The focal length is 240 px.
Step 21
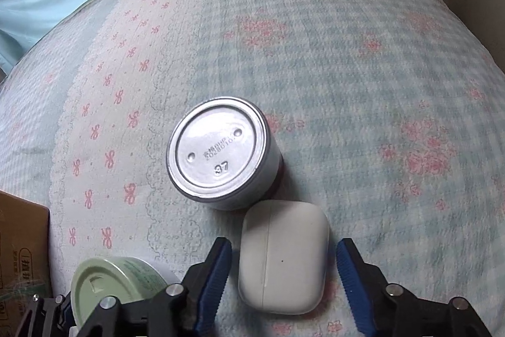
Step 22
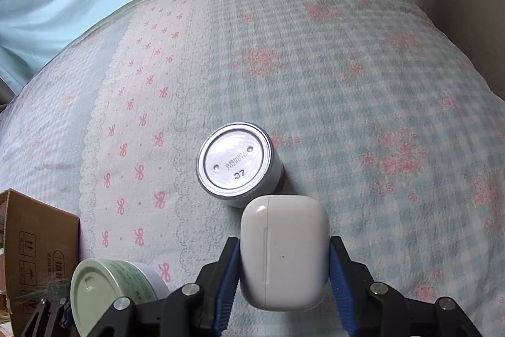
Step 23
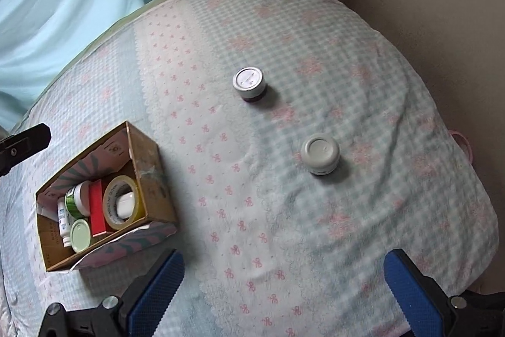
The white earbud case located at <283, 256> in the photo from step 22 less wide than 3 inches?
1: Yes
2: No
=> 1
